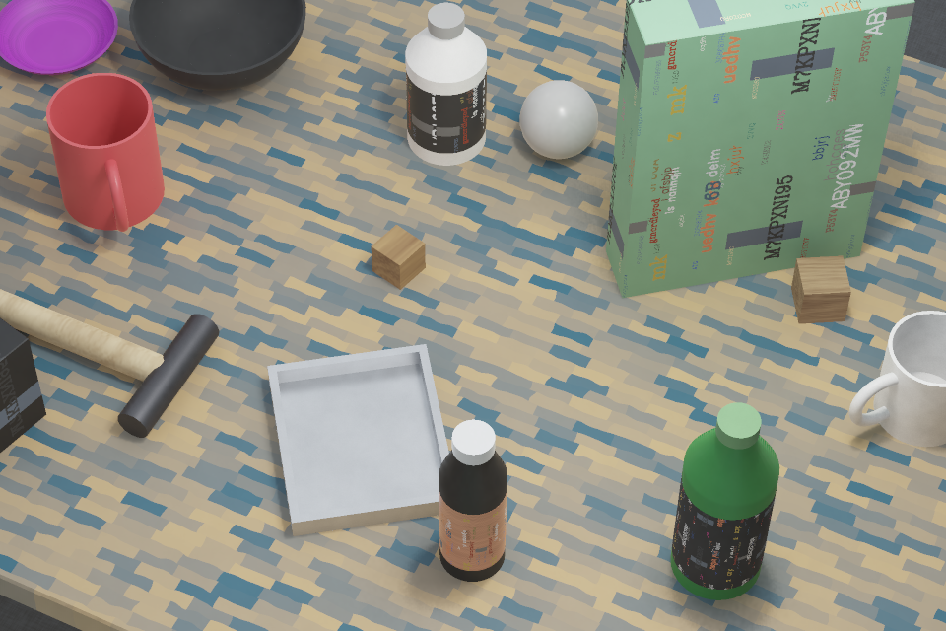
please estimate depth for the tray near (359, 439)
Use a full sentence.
The image puts the tray near (359, 439) at a depth of 1.74m.
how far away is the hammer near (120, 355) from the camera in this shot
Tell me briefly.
The hammer near (120, 355) appears at a camera distance of 1.76m.
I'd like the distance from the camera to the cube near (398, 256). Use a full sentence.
Looking through the camera, the cube near (398, 256) is about 1.82m away.
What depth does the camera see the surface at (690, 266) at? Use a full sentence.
The image puts the surface at (690, 266) at a depth of 1.82m.
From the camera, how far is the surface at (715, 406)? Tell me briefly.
Measured from the camera, the surface at (715, 406) is 1.76m away.
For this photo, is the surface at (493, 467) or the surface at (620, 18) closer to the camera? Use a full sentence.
Of the surface at (493, 467) and the surface at (620, 18), the one in front from the camera's view is the surface at (493, 467).
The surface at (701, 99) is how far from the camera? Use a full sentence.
The estimated depth of the surface at (701, 99) from the camera is 1.66m.
